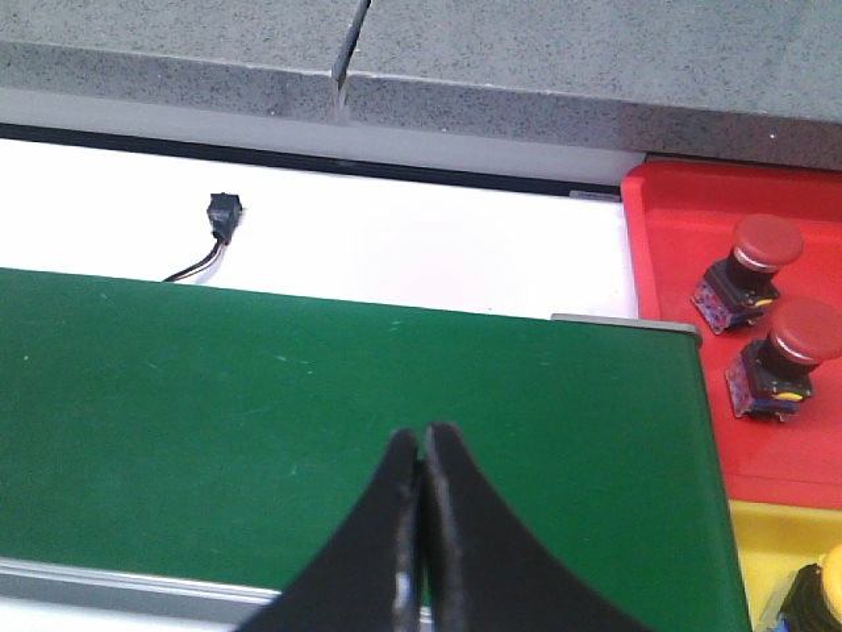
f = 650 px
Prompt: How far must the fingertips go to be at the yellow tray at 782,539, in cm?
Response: 30.2 cm

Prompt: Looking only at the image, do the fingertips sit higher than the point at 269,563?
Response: yes

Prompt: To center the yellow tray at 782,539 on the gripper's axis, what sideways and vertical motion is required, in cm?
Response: 18.4 cm to the right and 16.2 cm down

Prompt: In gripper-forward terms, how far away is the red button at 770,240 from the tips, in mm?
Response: 269 mm

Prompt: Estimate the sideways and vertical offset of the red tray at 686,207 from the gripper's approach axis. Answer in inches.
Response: 7.7 in to the right and 1.4 in down

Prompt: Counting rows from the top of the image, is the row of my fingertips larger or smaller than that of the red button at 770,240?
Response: larger

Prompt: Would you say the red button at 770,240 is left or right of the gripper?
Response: right

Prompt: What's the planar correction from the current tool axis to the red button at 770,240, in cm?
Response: 19.9 cm to the right and 2.9 cm down

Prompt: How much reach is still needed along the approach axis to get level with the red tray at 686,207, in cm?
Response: 38.7 cm

